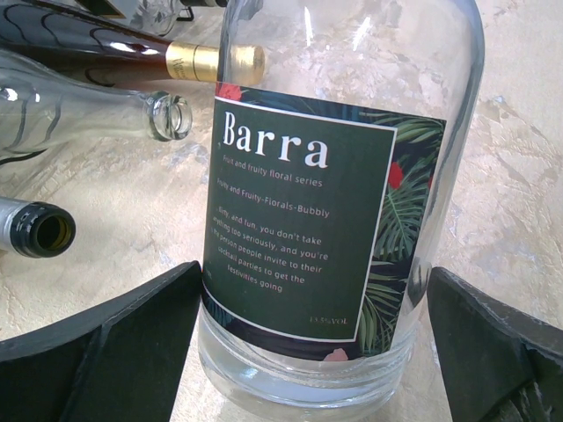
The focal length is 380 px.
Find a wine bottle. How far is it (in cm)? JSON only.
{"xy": [25, 228], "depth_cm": 18.6}
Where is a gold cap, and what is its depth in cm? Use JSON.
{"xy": [192, 59], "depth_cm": 30.4}
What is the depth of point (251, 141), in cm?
10.6
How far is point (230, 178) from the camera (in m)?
0.112
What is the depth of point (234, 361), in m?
0.123
